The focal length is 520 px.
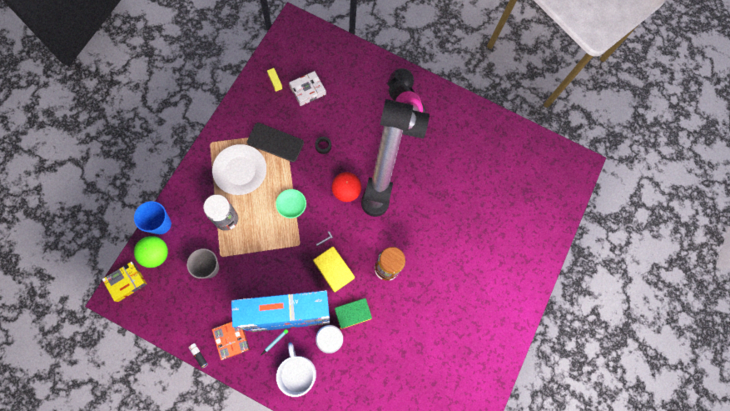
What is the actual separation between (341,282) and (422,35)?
1.48 meters

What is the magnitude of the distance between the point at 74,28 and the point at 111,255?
3.204 feet

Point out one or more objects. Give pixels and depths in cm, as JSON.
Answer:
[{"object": "cup", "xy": [152, 218], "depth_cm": 143.6}, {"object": "phone", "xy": [275, 142], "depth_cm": 151.5}, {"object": "jar", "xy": [389, 263], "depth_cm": 129.6}, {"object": "box", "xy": [280, 312], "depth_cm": 111.5}]

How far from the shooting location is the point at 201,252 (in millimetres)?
1365

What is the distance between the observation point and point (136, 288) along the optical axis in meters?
1.37

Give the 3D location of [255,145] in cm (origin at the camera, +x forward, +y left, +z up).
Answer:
(150.9, 31.4, 17.3)

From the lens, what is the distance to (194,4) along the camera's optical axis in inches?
94.93

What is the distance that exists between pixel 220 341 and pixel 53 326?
1.06 metres

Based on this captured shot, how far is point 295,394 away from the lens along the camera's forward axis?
1.26m

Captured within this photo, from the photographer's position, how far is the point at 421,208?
1496 mm

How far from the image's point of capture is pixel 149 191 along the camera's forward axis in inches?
85.15

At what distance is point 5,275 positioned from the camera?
2.04 meters

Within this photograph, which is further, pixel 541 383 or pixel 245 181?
pixel 541 383

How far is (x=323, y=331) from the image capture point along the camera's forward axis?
4.167 feet

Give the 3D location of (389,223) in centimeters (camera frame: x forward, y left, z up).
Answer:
(147.9, -7.0, -4.9)

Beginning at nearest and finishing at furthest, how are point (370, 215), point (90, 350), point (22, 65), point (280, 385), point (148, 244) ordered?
point (280, 385), point (148, 244), point (370, 215), point (90, 350), point (22, 65)

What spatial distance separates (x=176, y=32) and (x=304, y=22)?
3.301ft

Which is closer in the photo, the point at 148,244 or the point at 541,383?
the point at 148,244
